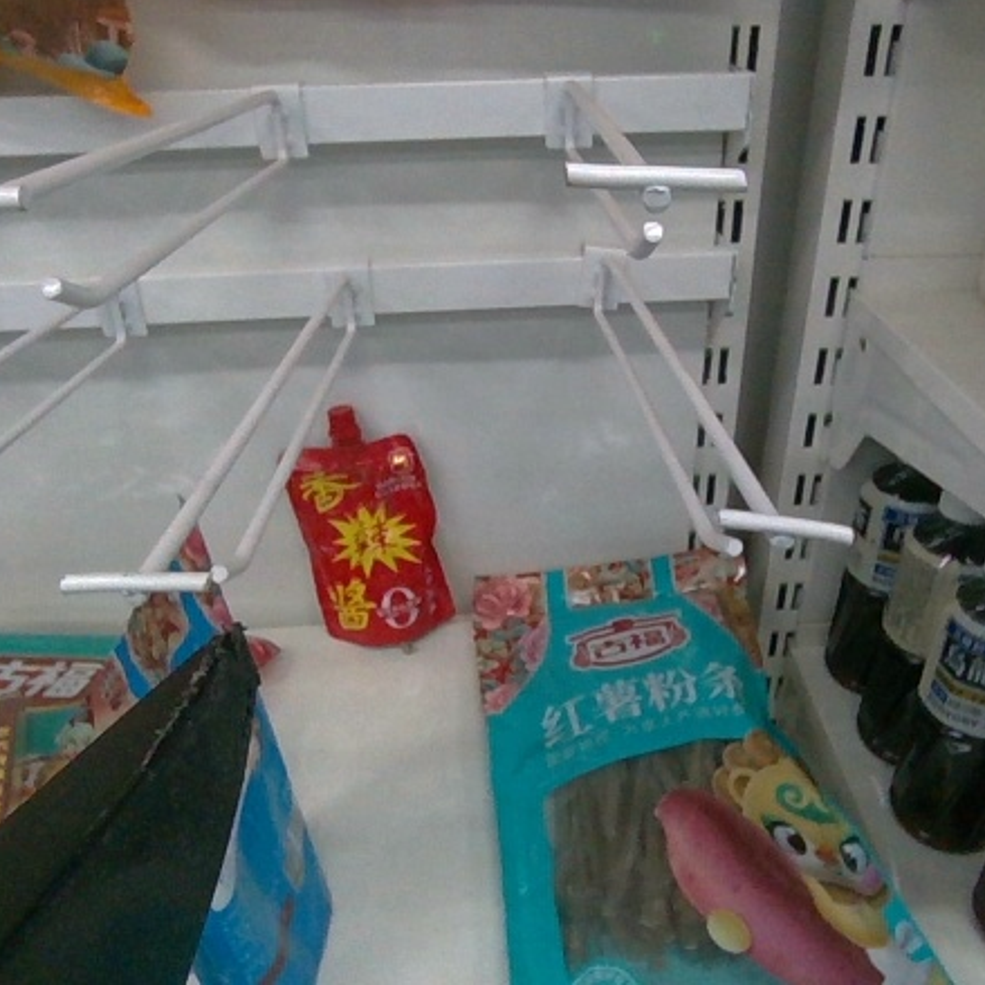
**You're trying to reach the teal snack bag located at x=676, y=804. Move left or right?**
Right

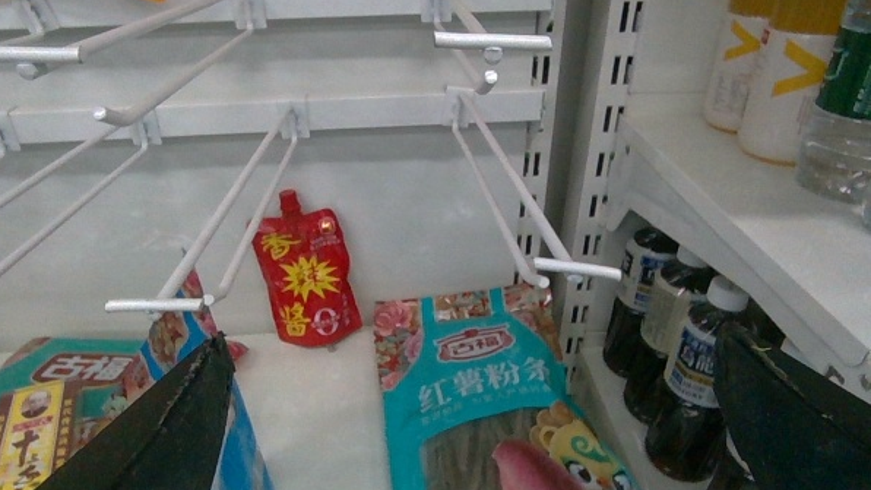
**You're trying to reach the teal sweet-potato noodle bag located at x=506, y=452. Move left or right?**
Right

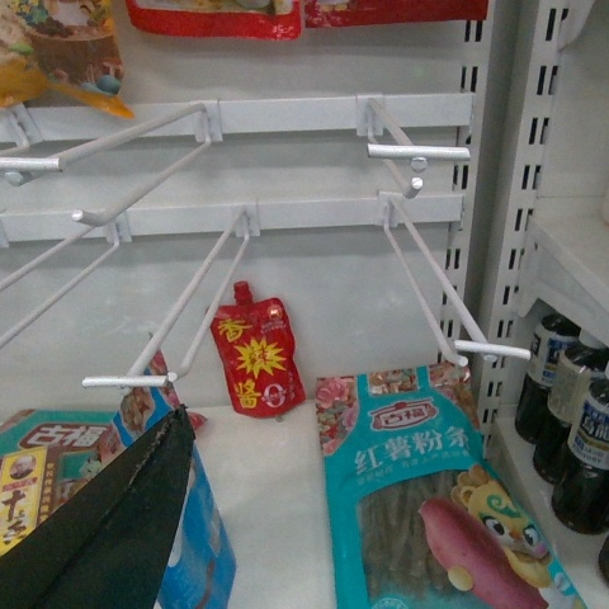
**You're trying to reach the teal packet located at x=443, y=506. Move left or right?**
Right

